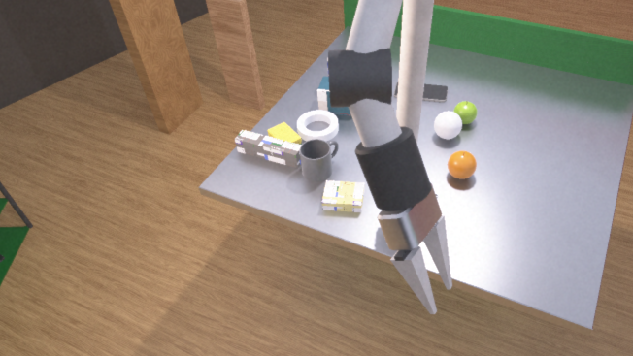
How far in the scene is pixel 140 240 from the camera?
2253 millimetres

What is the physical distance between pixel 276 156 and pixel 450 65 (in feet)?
2.21

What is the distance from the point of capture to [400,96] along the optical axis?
3.022 feet

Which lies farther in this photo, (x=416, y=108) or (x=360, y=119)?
(x=416, y=108)

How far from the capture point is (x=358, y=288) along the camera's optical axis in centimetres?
198.8

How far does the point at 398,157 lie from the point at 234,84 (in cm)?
236.4

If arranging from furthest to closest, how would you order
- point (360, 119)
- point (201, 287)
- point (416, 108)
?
point (201, 287), point (416, 108), point (360, 119)

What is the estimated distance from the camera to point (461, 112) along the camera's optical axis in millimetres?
1401

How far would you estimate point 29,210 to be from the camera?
2.44 meters

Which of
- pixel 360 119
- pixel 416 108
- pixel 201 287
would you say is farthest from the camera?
pixel 201 287

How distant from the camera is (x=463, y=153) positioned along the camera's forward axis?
1252 mm

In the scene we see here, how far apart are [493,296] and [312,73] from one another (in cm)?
92.8

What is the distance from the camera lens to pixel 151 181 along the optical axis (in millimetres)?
2507

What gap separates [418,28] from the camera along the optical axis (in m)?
0.80

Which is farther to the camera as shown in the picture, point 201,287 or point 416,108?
point 201,287

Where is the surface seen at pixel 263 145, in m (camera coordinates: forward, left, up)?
(1.368, 0.137, 0.086)

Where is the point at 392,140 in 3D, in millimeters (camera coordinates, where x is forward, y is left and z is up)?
(547, -81, 40)

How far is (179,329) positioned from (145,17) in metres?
1.38

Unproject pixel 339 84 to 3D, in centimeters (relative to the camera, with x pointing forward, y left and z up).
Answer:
(52.3, -2.3, 9.3)

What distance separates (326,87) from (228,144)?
128.1 cm

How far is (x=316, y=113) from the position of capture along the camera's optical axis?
4.873 ft

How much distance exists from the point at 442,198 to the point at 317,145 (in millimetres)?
341
